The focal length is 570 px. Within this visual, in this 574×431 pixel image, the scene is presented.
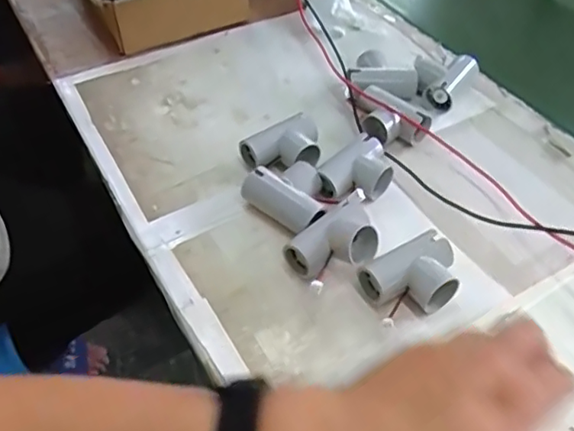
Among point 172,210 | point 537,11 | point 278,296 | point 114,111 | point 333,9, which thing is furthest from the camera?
point 537,11

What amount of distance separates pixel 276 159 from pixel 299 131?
37 mm

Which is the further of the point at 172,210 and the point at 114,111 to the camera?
the point at 114,111

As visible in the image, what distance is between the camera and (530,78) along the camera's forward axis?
1438mm

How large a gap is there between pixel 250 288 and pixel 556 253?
267 mm

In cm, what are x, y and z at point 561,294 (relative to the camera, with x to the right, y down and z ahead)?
(22.4, 6.4, 46.7)

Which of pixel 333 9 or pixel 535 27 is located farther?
pixel 535 27

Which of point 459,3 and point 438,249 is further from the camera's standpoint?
point 459,3

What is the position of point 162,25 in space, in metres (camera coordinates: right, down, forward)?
(-0.150, -0.229, 0.693)

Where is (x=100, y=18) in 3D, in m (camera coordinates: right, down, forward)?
(-0.220, -0.232, 0.678)

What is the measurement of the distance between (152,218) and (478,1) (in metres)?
1.16

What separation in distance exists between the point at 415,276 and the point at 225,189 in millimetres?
200

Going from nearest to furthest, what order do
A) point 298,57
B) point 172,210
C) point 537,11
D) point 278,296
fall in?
point 278,296 → point 172,210 → point 298,57 → point 537,11

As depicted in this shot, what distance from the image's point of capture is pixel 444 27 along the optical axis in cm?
143.9

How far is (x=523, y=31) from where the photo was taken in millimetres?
1383

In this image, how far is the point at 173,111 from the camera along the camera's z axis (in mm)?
623

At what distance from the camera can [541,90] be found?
144.5cm

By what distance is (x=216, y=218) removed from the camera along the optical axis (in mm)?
520

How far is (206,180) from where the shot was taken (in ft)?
1.81

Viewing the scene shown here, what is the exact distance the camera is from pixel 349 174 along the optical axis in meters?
0.53

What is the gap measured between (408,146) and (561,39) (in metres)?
1.00

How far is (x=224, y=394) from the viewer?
0.921 feet

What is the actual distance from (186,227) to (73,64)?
1.022ft
